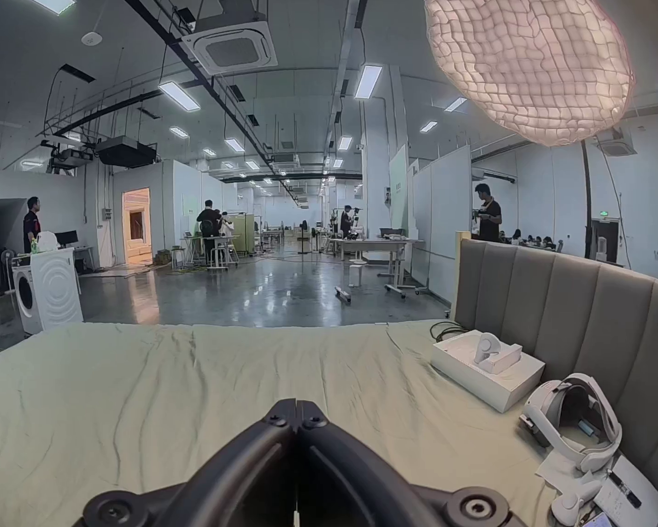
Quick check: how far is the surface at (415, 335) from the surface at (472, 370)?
0.37 m
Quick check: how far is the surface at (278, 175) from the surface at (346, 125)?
2.40 m
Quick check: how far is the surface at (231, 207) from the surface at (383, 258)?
4.40 m
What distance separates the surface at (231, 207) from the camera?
7.03 m
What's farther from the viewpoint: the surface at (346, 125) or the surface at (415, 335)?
the surface at (346, 125)
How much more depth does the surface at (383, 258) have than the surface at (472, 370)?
5.36 m
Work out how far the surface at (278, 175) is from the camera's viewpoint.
7.09 m
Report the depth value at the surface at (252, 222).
6.62 m
